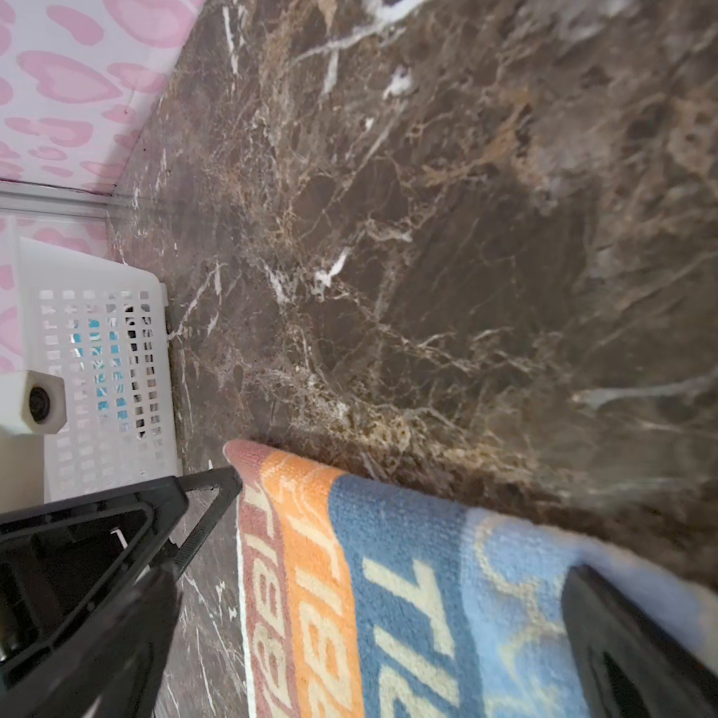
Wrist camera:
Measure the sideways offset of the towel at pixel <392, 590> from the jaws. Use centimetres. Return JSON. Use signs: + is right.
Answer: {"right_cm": 1.0}
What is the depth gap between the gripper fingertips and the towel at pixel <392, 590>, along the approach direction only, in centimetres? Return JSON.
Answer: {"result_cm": 3.4}
